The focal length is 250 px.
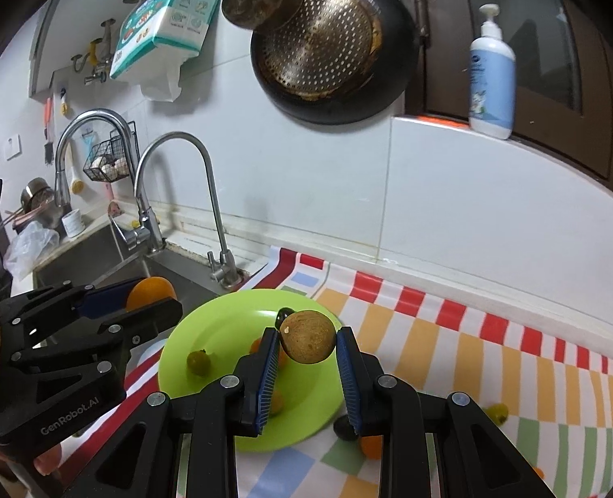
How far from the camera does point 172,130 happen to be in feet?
1.50

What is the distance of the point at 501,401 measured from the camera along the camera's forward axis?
17.9cm

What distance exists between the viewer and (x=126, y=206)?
0.75 metres

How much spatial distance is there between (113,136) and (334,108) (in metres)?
0.83

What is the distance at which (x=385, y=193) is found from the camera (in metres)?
0.31

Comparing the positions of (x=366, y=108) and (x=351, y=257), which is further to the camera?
(x=351, y=257)

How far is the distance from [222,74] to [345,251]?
0.37 meters

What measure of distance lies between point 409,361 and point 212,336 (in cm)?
24.3

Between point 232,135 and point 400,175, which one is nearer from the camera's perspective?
point 400,175

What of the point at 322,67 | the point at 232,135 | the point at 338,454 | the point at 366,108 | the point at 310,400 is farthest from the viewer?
the point at 232,135

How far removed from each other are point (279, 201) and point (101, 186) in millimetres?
907

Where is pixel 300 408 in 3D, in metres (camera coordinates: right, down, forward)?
(-0.006, 0.149, 0.201)

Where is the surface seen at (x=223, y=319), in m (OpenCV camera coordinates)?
(-0.109, 0.091, 0.304)

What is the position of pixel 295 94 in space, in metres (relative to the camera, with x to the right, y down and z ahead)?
(-0.013, -0.191, 0.265)

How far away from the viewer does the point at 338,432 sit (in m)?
0.18

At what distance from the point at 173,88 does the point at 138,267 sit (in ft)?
1.30

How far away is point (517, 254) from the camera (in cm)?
24.3

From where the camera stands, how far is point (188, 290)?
0.40 m

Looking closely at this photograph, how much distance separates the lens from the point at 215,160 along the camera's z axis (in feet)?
1.43

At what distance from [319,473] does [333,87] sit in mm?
386

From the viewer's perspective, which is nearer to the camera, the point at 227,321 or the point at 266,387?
the point at 266,387

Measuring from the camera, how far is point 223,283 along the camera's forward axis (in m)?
0.40

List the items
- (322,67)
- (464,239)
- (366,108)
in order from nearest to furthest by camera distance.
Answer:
(322,67) → (366,108) → (464,239)
